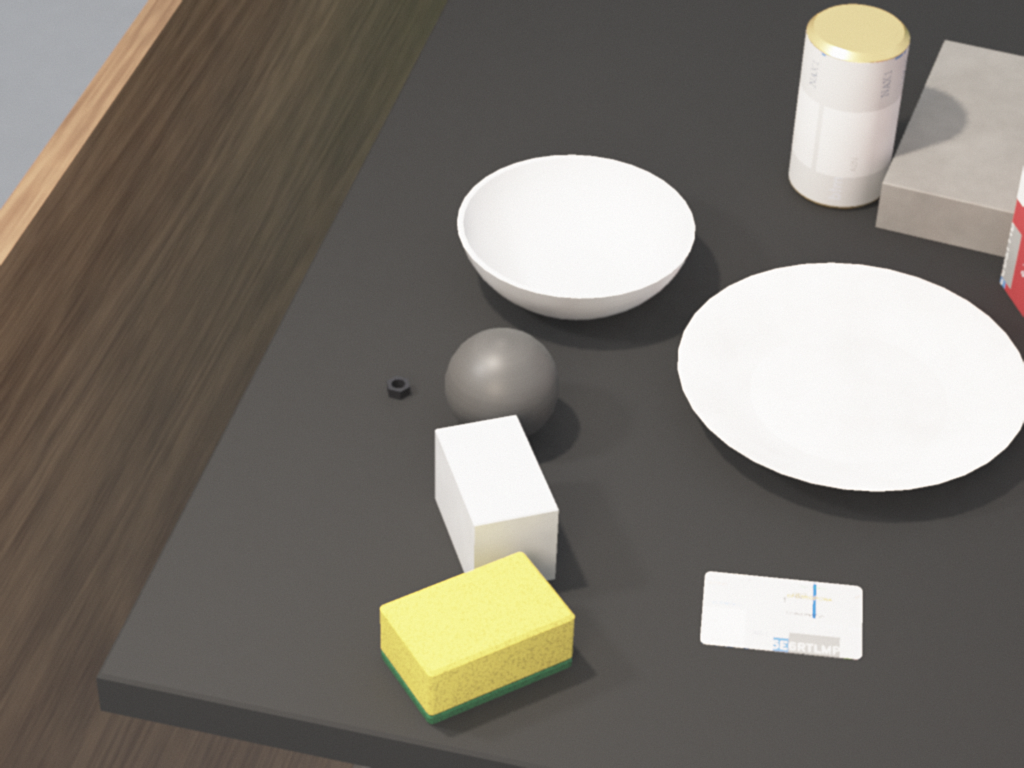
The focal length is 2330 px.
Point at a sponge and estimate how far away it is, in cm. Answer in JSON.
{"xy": [476, 637], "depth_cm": 119.5}
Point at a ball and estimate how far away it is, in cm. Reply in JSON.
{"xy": [502, 379], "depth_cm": 132.2}
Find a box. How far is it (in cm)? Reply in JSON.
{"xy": [495, 495], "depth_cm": 125.5}
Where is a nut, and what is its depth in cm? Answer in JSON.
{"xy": [398, 387], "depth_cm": 140.2}
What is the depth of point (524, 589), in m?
1.222
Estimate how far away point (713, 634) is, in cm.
125.3
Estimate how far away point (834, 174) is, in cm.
152.9
